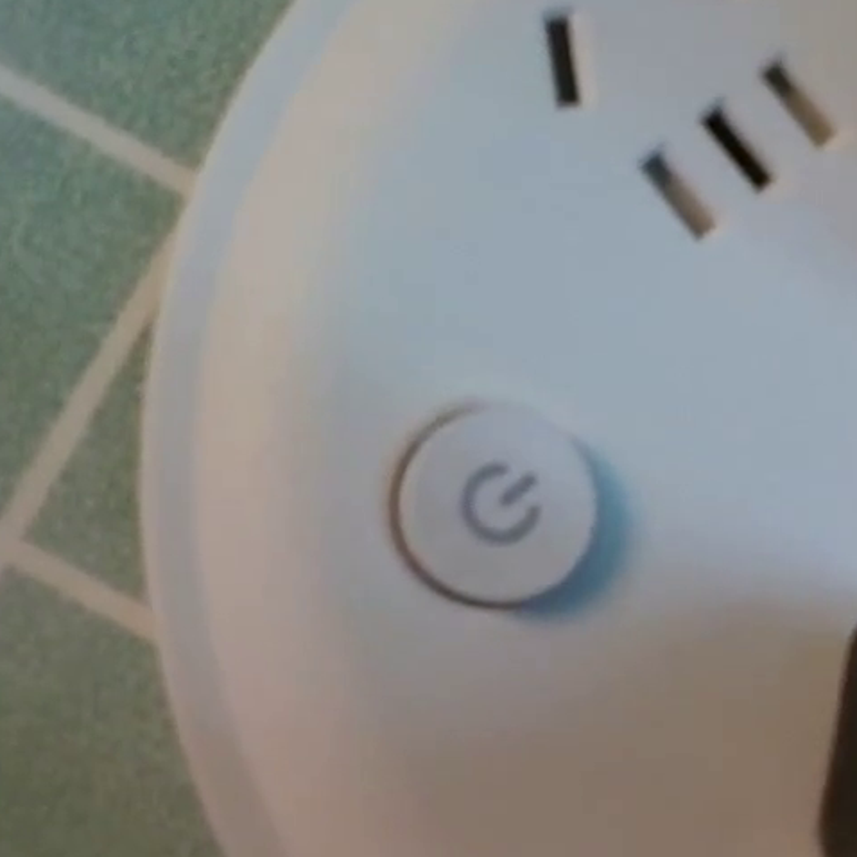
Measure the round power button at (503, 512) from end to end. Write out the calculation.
Actual size: about 1.5 cm
Edges: (410, 451), (580, 564)
Size in pixels = sqrt((580 - 410)^2 + (564 - 451)^2) = 204 px
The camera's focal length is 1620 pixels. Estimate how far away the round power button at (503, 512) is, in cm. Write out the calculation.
Depth = focal length * actual size / size in pixels = 1620 * 1.5 / 204 = 11.9 cm
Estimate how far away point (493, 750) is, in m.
0.116
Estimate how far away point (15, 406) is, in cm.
14.8
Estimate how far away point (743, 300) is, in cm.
12.0
